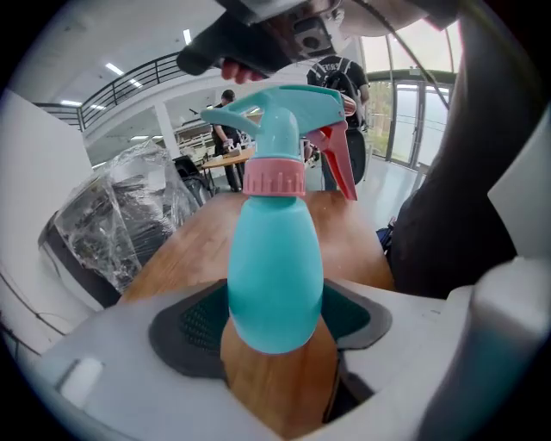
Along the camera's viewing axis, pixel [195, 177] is 120.5 centimeters out.
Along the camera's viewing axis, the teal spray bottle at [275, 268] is 5.8 centimeters out.
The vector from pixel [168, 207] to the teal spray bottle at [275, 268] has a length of 62.3 centimeters.
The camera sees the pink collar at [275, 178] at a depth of 5.5 centimeters.
